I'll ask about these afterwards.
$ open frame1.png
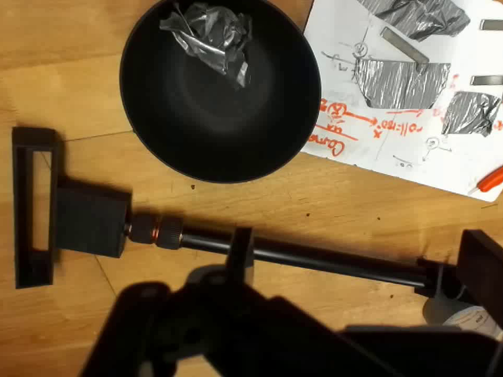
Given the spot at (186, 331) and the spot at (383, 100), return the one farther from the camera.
The spot at (383, 100)
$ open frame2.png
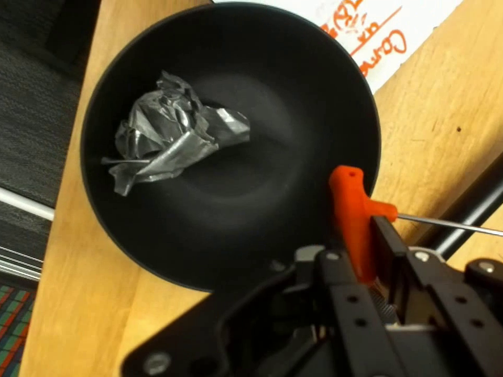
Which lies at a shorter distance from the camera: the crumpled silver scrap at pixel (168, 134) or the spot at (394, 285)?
The spot at (394, 285)
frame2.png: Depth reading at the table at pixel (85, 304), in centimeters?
31.0 centimetres
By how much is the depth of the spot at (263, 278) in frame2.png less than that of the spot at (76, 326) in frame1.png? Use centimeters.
44.8 centimetres
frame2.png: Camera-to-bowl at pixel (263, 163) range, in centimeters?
28.9 centimetres
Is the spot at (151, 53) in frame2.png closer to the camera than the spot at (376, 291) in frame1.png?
Yes
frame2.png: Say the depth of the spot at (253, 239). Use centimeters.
28.4 centimetres
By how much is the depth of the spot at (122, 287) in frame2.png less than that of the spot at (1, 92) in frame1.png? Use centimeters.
9.2 centimetres
